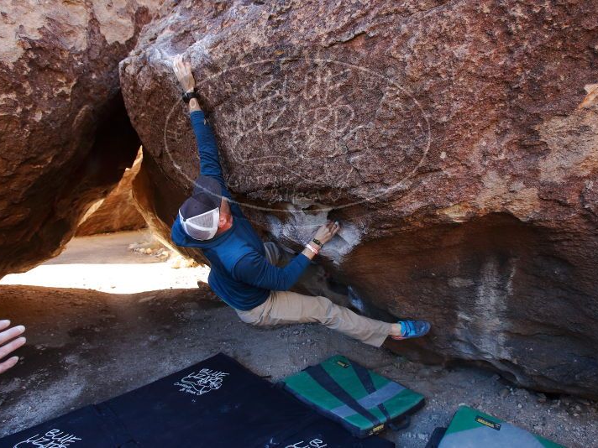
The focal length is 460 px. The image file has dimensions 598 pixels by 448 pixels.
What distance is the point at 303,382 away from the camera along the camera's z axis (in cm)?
281

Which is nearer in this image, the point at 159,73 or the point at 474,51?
the point at 474,51

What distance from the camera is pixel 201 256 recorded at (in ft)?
13.6

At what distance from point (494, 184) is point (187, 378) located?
223 centimetres

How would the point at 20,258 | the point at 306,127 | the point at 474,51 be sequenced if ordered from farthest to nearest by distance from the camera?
1. the point at 20,258
2. the point at 306,127
3. the point at 474,51

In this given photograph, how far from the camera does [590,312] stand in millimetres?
2084

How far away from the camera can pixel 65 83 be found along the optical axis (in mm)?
2800

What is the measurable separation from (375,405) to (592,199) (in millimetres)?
1515

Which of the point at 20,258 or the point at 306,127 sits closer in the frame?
the point at 306,127

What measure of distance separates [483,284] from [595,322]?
497mm

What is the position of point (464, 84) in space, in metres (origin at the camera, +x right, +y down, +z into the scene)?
(0.62, -0.53, 1.72)

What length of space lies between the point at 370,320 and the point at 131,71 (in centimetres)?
202

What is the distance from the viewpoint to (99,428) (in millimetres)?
2533

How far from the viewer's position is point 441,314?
2.52 m

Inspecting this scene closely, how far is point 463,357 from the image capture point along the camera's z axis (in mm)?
2642

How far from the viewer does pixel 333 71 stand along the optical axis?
1.91 meters

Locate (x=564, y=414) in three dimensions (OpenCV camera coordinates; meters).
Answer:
(1.40, 1.00, 2.40)

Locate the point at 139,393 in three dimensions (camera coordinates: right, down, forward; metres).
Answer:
(-1.00, 1.06, 2.86)

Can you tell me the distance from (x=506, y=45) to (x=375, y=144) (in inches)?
23.4

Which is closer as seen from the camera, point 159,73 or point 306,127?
point 306,127

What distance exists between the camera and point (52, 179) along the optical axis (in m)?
3.14

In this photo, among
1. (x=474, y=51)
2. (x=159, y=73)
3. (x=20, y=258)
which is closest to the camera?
(x=474, y=51)

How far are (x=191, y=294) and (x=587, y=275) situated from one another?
11.4 feet
